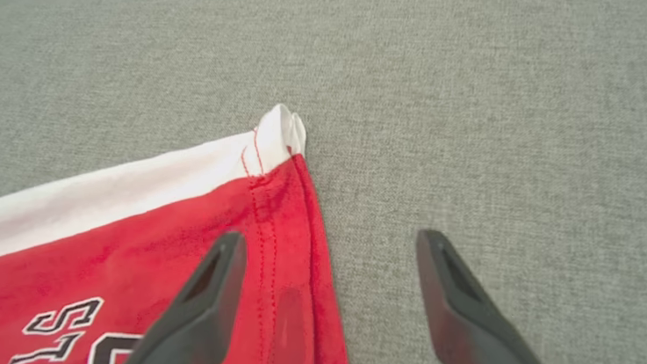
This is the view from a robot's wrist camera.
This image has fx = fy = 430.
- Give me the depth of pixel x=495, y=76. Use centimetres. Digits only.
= 18.4
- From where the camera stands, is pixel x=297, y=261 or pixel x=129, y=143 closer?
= pixel x=297, y=261
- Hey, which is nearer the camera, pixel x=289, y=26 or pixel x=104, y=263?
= pixel x=104, y=263
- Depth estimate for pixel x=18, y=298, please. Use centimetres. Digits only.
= 15.9
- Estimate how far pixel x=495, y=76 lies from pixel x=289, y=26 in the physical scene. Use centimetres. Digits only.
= 10.4
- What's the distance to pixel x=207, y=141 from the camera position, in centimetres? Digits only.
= 19.1
